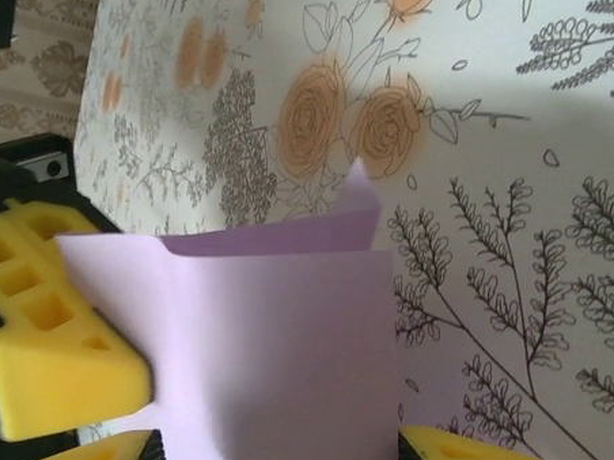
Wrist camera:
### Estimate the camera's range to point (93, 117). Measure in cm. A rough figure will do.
53

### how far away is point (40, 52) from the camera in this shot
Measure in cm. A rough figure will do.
62

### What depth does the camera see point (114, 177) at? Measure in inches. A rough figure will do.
17

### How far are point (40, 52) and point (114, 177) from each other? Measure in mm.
309

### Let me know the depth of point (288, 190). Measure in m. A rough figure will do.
0.19

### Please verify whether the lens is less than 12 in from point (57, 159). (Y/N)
Y.

